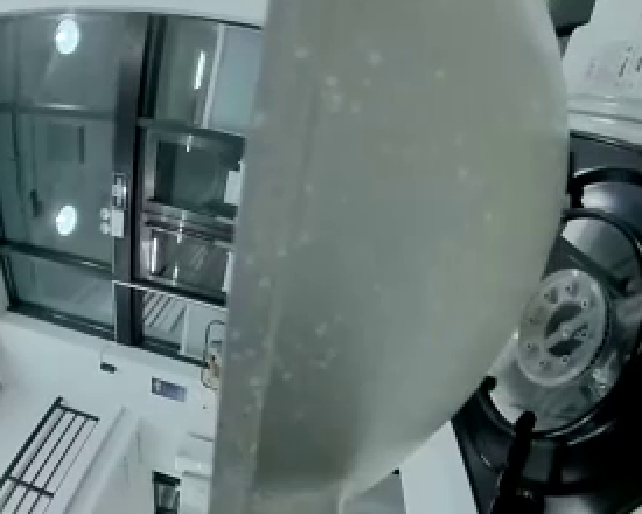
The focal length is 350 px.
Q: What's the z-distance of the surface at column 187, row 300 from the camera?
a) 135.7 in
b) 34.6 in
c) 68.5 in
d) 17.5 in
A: a) 135.7 in
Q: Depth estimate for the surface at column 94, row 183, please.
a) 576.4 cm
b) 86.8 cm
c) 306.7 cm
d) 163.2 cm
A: c) 306.7 cm
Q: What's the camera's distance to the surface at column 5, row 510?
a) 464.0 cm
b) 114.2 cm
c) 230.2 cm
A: c) 230.2 cm
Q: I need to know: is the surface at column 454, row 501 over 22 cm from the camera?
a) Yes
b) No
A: a) Yes
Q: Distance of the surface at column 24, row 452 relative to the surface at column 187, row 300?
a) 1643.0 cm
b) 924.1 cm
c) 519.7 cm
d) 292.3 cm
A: d) 292.3 cm
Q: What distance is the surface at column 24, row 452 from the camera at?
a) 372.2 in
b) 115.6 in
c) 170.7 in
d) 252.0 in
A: b) 115.6 in
